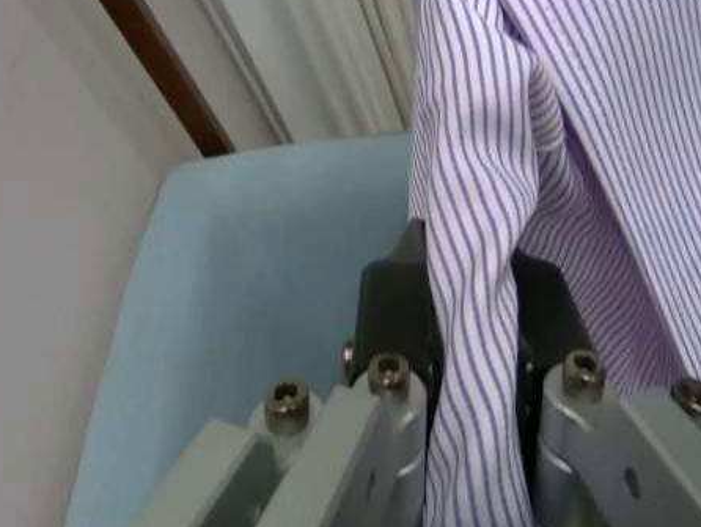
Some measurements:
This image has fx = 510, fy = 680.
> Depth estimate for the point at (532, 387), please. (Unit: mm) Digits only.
102
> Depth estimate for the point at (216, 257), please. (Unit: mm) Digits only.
704
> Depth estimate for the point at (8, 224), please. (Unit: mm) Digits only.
564
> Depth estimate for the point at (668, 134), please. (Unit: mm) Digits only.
134
